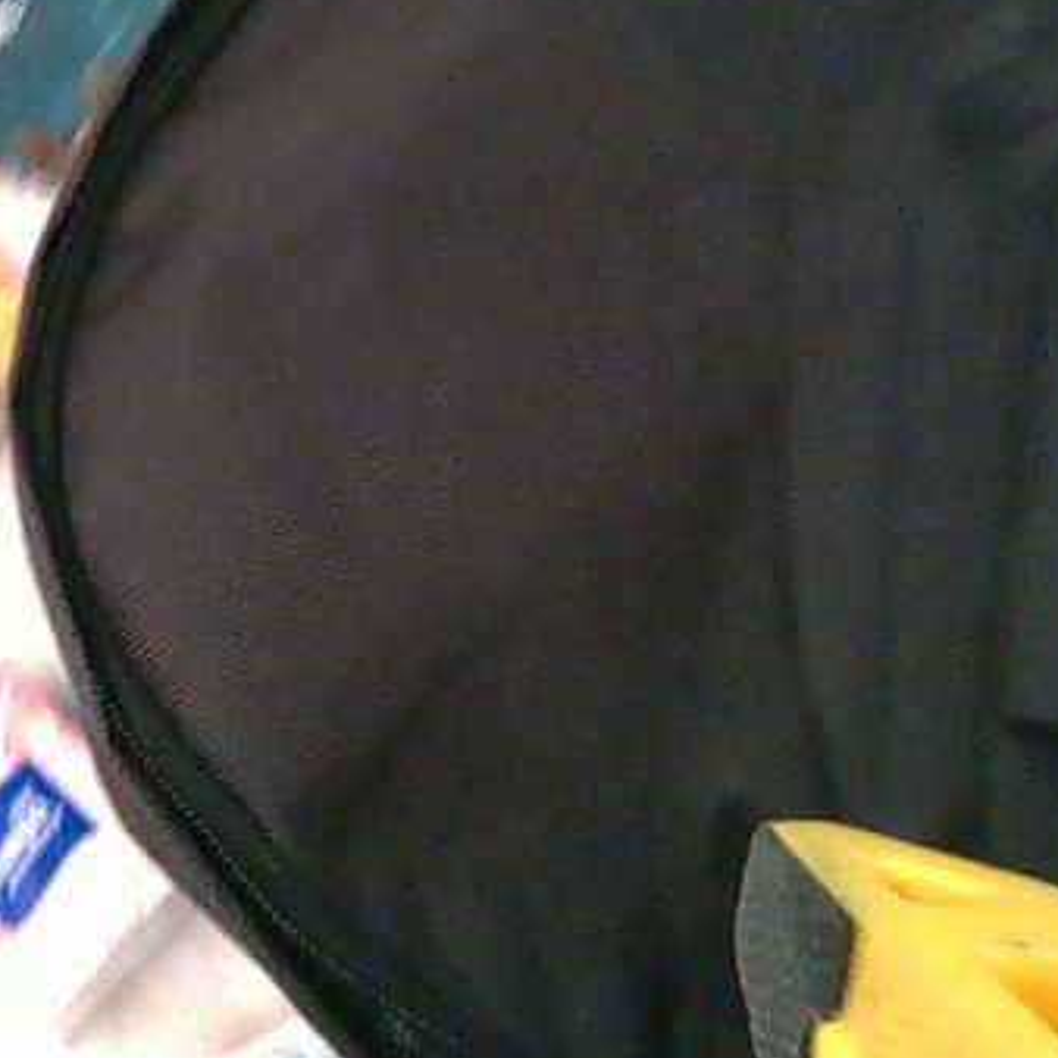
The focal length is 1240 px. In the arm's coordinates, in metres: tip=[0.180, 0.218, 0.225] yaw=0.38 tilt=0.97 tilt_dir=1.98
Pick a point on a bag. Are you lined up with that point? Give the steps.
Bag: at (658, 380)
Where the gripper would land if lowered vertically: (371, 990)
Gap right in the image ≈ 0.052 m
Gap up in the image ≈ 0.100 m
Image right, in the arm's axes = (cos(yaw), sin(yaw)) = (cos(0.38), sin(0.38)) = (0.929, 0.371)
Image up, in the arm's axes = (-sin(yaw), cos(yaw)) = (-0.371, 0.929)
Move = gap right × image right + gap up × image up = 0.052 × (0.929, 0.371) + 0.100 × (-0.371, 0.929) = (0.011, 0.112) m
New position = tip + move = (0.180, 0.218) + (0.011, 0.112) = (0.191, 0.330) m
Length of the move = √(0.011² + 0.112²) = 0.113 m
Lined up (within 0.02 m)? 0.113 ≥ 0.02, so no
